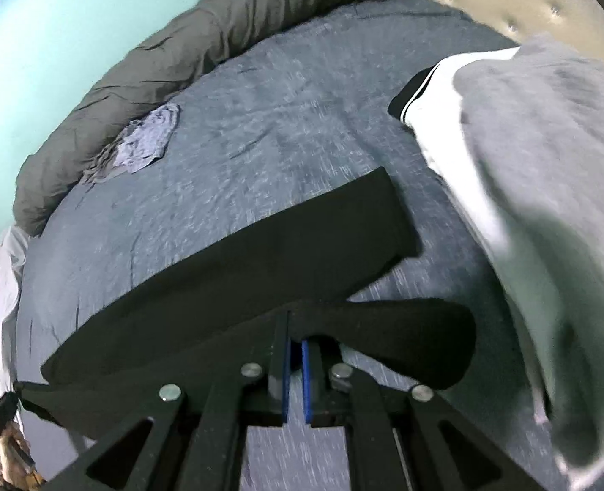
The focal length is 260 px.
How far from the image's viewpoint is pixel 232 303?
0.924ft

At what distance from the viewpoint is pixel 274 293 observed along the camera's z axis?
10.53 inches

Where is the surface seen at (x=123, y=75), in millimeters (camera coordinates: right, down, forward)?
(-547, -536, 528)

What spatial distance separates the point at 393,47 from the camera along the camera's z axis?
1.174 feet

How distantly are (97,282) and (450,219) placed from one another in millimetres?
619

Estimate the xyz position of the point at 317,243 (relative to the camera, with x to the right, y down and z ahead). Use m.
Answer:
(0.016, -0.002, 0.265)

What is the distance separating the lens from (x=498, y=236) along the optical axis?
131 mm

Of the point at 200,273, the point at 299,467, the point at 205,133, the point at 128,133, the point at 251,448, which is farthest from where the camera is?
the point at 128,133

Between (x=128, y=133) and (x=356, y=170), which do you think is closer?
(x=356, y=170)

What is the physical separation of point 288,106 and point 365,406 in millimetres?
435

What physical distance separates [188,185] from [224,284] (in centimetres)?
21.4

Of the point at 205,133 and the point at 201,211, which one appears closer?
the point at 201,211

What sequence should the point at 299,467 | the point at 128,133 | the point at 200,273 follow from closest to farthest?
the point at 299,467
the point at 200,273
the point at 128,133

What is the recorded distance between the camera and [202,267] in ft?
0.995

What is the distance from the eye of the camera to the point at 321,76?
395 mm

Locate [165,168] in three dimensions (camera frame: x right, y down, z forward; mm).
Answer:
(-277, -159, 458)

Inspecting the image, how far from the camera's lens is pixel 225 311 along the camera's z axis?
28.2 centimetres

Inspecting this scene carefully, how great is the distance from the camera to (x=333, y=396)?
0.070 metres

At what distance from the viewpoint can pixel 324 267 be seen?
255 mm

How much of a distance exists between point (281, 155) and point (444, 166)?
0.779 ft

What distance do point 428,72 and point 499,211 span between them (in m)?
0.198

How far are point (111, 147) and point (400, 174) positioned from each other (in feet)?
2.544
